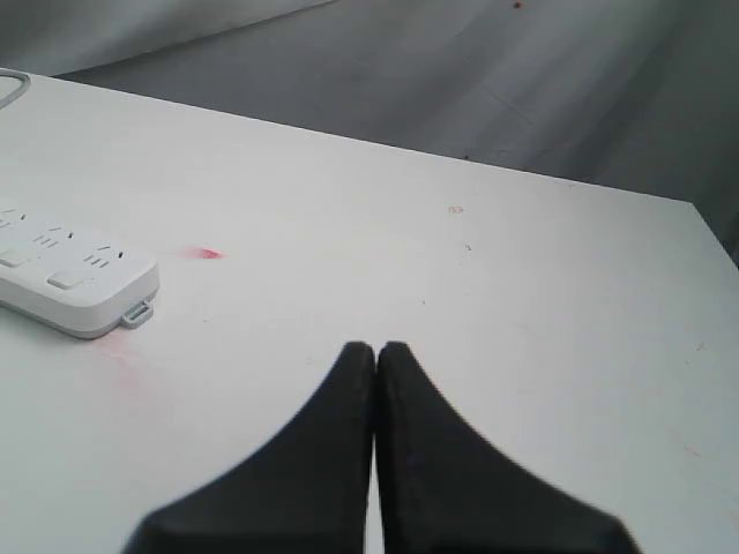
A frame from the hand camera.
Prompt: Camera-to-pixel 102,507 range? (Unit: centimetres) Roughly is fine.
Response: 27

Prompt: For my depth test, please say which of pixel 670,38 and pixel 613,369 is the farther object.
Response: pixel 670,38

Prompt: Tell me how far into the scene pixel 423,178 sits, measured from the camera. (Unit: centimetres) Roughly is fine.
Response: 61

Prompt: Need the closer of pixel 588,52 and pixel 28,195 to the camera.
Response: pixel 28,195

